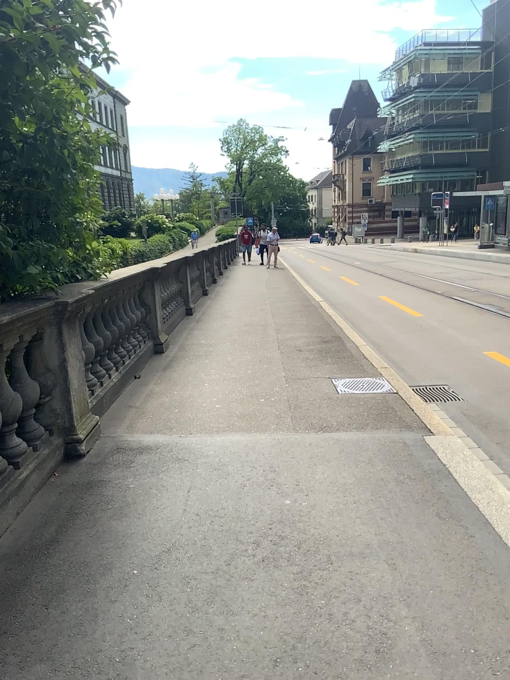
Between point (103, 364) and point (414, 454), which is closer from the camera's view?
point (414, 454)

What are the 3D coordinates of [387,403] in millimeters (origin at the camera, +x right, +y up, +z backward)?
(1137, -605, -4797)

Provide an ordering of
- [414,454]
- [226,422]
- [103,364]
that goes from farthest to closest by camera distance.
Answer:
[103,364] → [226,422] → [414,454]

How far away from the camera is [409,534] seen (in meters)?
2.75

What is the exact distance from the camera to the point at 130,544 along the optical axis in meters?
2.68

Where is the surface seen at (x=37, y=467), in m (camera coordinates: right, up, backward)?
(-1.25, -0.78, -3.26)

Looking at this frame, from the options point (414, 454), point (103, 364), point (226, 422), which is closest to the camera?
point (414, 454)

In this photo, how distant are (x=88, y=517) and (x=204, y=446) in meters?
1.11

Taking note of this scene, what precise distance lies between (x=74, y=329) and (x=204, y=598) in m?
2.02

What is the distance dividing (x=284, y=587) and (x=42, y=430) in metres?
1.84

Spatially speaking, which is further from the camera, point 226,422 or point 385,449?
point 226,422

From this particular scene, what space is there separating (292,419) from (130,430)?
124 cm

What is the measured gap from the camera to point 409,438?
3965 millimetres

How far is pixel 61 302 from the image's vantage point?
3.46 m

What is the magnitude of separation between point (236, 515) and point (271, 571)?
53 cm

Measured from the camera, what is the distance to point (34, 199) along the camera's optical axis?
3.47m

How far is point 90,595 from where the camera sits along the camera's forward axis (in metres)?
2.31

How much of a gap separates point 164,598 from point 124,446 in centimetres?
173

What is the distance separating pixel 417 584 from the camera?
2.36 meters

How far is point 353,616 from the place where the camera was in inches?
85.3

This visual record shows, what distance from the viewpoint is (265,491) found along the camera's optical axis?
3219 mm

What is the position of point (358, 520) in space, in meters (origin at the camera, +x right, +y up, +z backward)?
(0.53, -0.96, -2.88)
